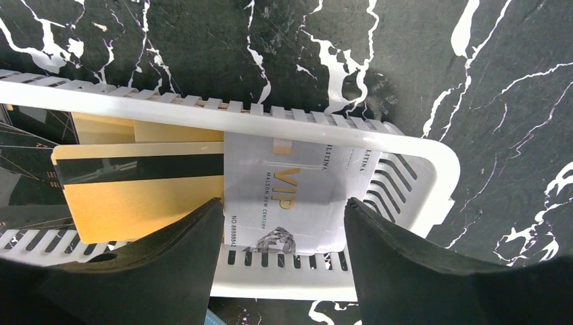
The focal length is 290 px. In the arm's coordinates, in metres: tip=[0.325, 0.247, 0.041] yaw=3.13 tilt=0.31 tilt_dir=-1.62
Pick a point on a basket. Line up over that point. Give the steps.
Basket: pixel (416, 175)
Where the gripper would land: (283, 199)
Error right in the image ≈ 0.063 m
Error up in the image ≈ 0.019 m
Image right, in the arm's axes = (cos(yaw), sin(yaw)) = (cos(3.13), sin(3.13)) = (-1.000, 0.012)
Image up, in the arm's axes = (-sin(yaw), cos(yaw)) = (-0.012, -1.000)
Move = error right × image right + error up × image up = 0.063 × (-1.000, 0.012) + 0.019 × (-0.012, -1.000) = (-0.063, -0.018) m
Target = tip + move = (0.325, 0.247) + (-0.063, -0.018) = (0.262, 0.229) m
Length of the move = √((-0.063)² + (-0.018)²) = 0.066 m
Lined up already (within 0.02 m)? 0.066 ≥ 0.02, so no
